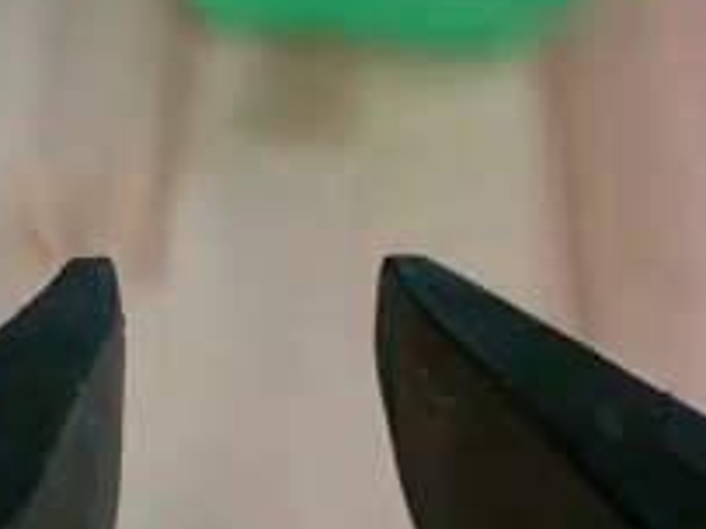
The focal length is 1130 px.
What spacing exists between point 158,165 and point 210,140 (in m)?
0.016

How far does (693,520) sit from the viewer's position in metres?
0.067

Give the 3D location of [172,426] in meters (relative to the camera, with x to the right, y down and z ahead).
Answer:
(-0.040, 0.034, 0.247)

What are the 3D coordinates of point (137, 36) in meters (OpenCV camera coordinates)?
(-0.058, -0.061, 0.295)

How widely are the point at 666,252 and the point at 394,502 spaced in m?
0.101

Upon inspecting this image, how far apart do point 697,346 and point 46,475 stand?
0.801 feet

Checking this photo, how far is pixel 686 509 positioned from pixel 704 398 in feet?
0.736

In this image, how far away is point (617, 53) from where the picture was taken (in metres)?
0.331

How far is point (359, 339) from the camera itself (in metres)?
0.268

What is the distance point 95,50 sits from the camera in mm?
290

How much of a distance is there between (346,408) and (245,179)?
62 millimetres

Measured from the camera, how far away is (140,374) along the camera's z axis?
0.821ft

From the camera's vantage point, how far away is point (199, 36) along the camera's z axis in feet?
0.983

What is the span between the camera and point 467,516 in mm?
91

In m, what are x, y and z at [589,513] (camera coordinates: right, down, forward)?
(0.014, 0.014, 0.073)

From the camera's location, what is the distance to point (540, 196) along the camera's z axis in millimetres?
300

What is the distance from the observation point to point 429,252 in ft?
0.931

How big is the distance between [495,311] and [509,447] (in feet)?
0.054
